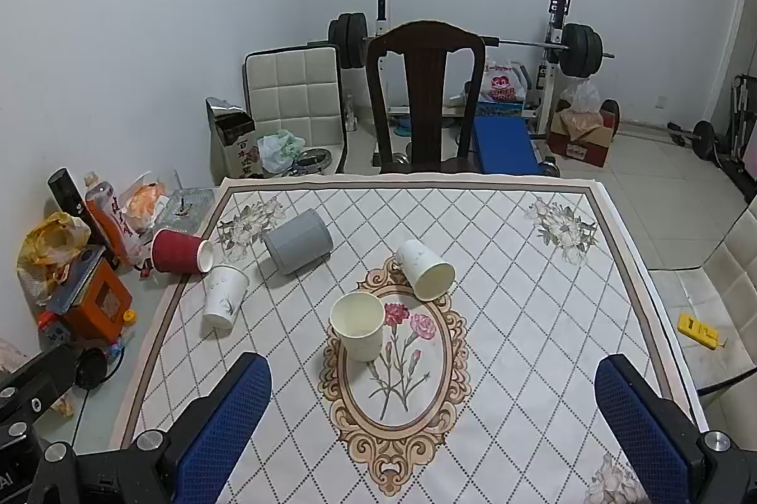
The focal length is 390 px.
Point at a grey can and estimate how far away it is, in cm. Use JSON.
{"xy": [302, 238], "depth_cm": 63.4}
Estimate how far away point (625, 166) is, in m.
2.289
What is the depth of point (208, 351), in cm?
54.5
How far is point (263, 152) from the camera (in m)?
1.324
